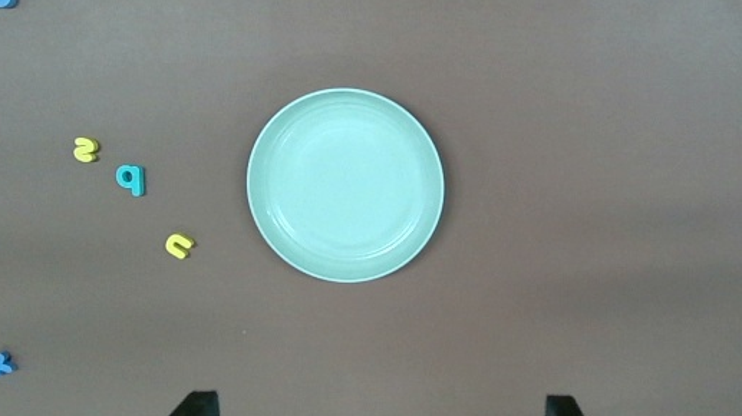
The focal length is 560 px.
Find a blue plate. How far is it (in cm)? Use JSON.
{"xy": [345, 168], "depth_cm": 57.4}
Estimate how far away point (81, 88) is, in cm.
56.3
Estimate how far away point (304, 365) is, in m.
0.626
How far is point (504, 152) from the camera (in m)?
0.576
